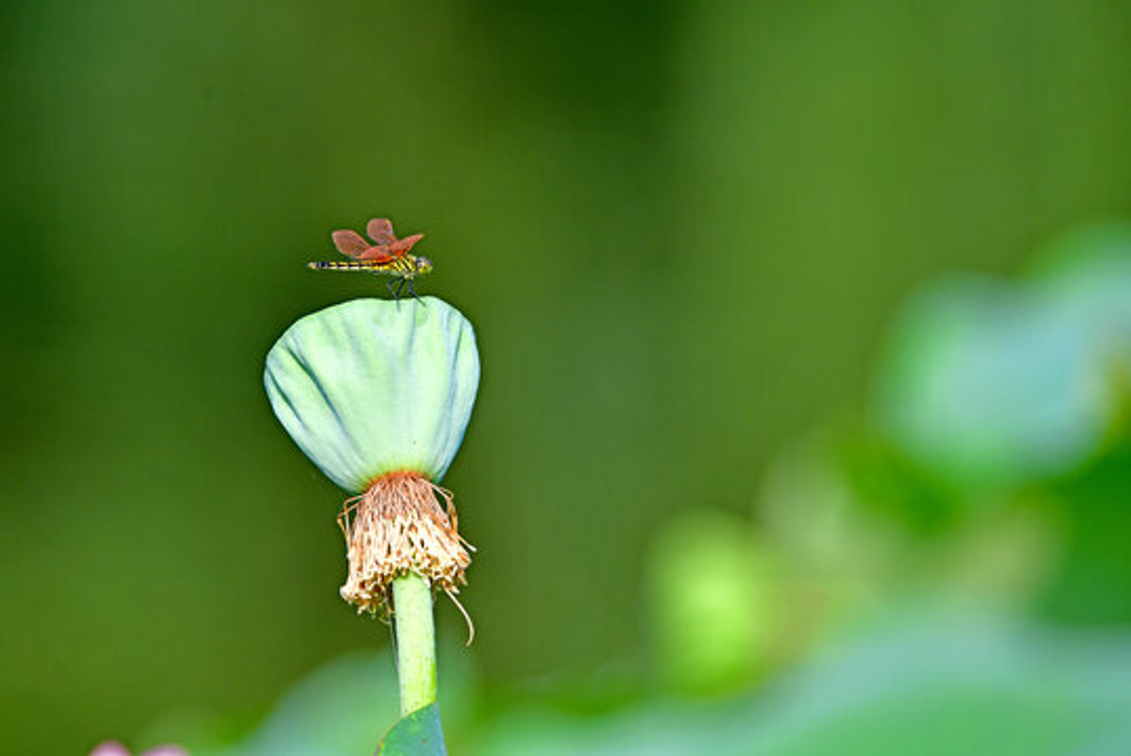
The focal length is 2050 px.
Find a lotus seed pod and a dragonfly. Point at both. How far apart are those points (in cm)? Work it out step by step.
Lotus seed pod: at (382, 429), depth ≈ 51.7 cm
Dragonfly: at (380, 255), depth ≈ 54.8 cm
Offset in the image plane ≈ 4.6 cm
Depth offset = 54.8 − 51.7 = 3.1 cm
Total distance = √(offset in the image plane² + depth offset²) = √(4.6² + 3.1²) = 5.5 cm
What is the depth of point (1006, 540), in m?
0.72
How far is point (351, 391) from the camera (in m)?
0.51
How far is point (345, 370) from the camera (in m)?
0.51
